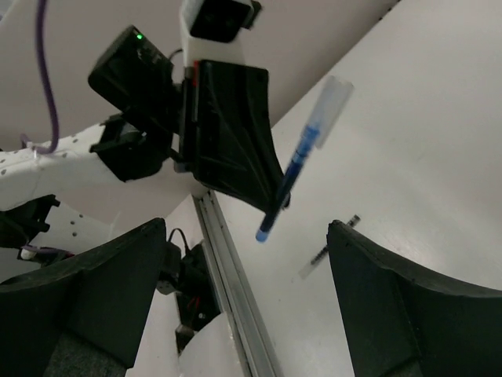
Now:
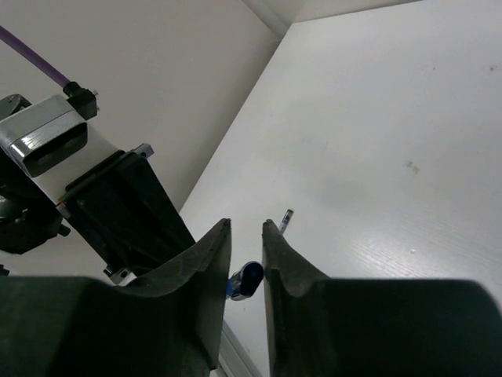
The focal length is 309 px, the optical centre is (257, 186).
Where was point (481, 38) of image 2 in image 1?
out of view
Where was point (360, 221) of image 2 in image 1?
[440, 263]
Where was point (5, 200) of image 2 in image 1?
moved
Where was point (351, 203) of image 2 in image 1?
[433, 238]
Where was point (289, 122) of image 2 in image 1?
[380, 112]
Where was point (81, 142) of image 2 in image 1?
moved
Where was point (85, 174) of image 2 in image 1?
moved
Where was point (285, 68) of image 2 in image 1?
[391, 43]
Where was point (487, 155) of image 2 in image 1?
out of view
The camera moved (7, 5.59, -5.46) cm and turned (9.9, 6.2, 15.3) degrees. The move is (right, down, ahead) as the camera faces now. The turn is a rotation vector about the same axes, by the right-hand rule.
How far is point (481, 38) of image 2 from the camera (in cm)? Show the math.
Same point in image 1: out of view, so can't triangulate
Depth by eye ≈ 44.5 cm
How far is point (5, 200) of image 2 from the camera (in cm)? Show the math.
Same point in image 1: it moved, so can't triangulate
Depth by eye ≈ 27.1 cm
